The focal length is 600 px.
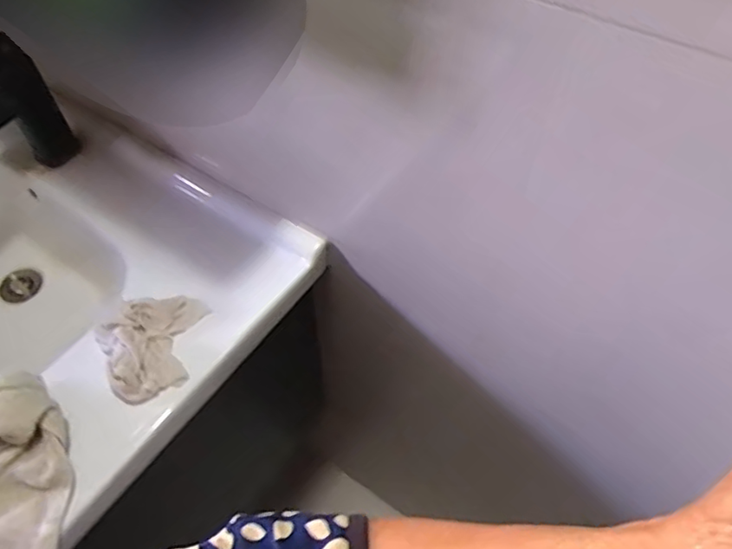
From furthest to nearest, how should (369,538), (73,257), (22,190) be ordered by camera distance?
(73,257)
(22,190)
(369,538)

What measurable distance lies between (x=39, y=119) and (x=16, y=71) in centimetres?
8.6

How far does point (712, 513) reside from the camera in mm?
256

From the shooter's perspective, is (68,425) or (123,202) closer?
(68,425)

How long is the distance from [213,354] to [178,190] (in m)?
0.334

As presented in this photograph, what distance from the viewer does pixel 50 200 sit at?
82.1cm

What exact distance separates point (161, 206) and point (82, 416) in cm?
37.5

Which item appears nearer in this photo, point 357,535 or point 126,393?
point 357,535

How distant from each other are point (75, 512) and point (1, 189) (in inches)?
20.01

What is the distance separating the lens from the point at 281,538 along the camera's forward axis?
0.290 m

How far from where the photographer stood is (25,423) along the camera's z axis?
515 mm

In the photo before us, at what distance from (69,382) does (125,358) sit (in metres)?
0.075

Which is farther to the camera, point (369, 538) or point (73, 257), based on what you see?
point (73, 257)

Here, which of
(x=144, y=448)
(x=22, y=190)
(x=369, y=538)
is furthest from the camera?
(x=22, y=190)

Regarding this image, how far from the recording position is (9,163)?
0.775m

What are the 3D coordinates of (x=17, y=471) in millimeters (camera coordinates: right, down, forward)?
(-313, 177, 518)

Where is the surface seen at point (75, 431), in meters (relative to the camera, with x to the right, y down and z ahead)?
(-0.280, 0.152, 0.559)

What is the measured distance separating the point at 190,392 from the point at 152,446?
6.0 centimetres

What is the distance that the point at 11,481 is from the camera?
0.517 metres

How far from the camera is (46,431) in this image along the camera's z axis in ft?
1.721

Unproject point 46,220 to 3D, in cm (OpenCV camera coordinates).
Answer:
(-46.5, -7.9, 84.0)

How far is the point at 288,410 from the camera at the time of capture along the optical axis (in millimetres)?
977

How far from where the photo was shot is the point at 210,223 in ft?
2.875
